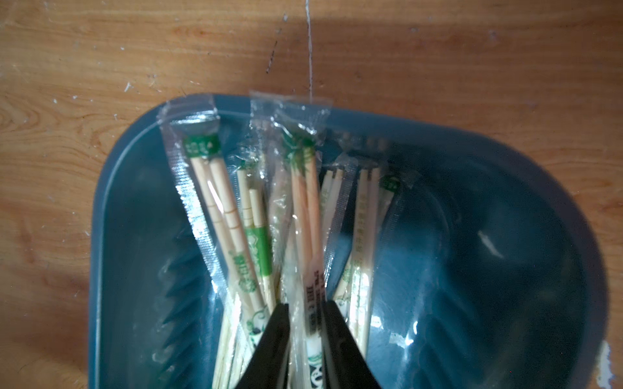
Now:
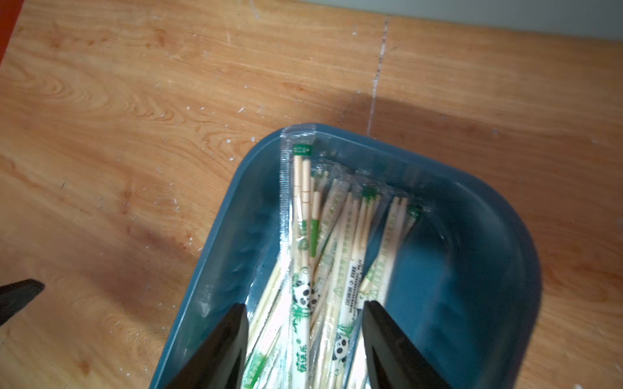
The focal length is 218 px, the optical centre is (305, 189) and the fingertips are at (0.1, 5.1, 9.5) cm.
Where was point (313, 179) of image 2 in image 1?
[244, 172]
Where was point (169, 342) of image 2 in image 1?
out of view
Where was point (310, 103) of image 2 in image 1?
[220, 53]
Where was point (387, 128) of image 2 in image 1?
[337, 66]
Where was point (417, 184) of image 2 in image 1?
[389, 148]
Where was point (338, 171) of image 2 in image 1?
[277, 152]
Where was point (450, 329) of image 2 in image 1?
[450, 322]
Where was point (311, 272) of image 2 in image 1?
[271, 304]
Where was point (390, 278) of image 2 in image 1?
[370, 278]
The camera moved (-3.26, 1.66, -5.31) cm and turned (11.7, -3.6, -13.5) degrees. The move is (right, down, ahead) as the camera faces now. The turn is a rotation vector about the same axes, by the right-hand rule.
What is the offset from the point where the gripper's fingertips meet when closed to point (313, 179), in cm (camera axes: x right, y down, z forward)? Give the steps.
Match in image 1: (244, 172)
Lens distortion: small
Corrected for the turn = (244, 172) rotated by (-11.7, 3.6, 13.5) degrees = (259, 204)
Disparity in x = 259 - 313 = -54 px
Pixels from centre = 259 - 305 = -46 px
Depth = (focal length × move right - pixels from centre × move ahead) / disparity = (218 × (-3.26) - (-46) × (-5.31)) / (-54) = (-710.68 - 244.26) / (-54) = -954.94 / (-54) = 17.7 cm
Right of the camera = (x - centre x) × depth / focal length = (313 - 305) × 17.7 / 218 = 0.6 cm
Down from the camera = (y - centre y) × depth / focal length = (179 - 189) × 17.7 / 218 = -0.8 cm
Offset = (right, down, depth) - fingertips = (0.6, -0.8, 17.7) - (0.1, 5.1, 9.5) = (0.5, -5.9, 8.2) cm
Would closing now pinch that exact spot? no
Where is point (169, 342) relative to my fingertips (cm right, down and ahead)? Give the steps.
Match in image 1: out of view, so can't triangulate
Estimated depth ≈ 14.0 cm
Right of the camera ≈ -8.7 cm
Down from the camera ≈ 9.2 cm
Offset = (right, down, depth) - fingertips = (-8.7, 9.2, 14.0) - (0.1, 5.1, 9.5) = (-8.8, 4.1, 4.5) cm
Would closing now pinch that exact spot? no
